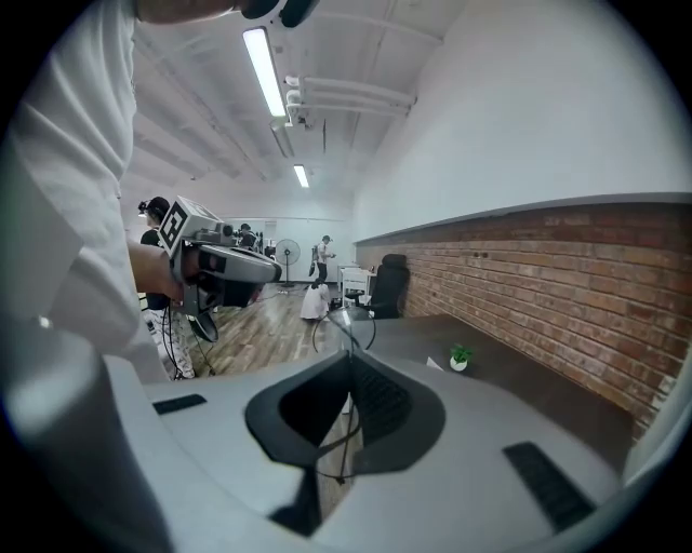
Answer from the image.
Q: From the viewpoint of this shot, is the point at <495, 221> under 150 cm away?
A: yep
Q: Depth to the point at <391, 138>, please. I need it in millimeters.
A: 1862 mm
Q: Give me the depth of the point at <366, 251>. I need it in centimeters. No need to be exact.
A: 390 cm
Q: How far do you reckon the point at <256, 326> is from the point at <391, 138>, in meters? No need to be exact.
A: 3.38 m
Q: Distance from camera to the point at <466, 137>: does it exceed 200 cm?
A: nope
